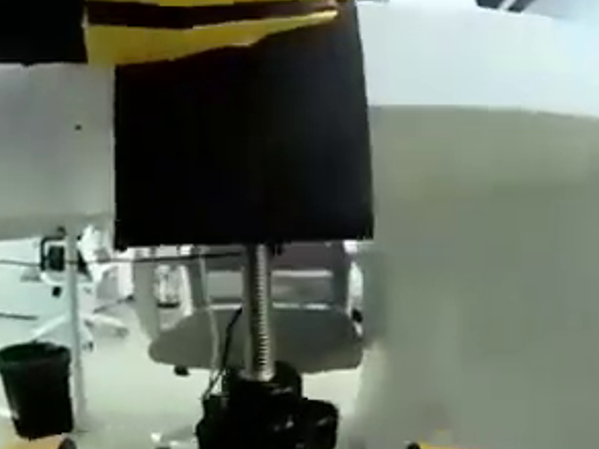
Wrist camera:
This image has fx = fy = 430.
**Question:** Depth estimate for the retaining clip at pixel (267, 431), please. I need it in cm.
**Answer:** 9.4 centimeters.

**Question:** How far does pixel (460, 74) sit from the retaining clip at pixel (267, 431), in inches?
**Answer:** 3.5 inches.

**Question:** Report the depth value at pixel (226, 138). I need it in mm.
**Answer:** 77 millimeters.

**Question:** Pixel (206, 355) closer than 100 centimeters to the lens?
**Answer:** Yes.

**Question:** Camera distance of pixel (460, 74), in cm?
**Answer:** 8.1 centimeters.

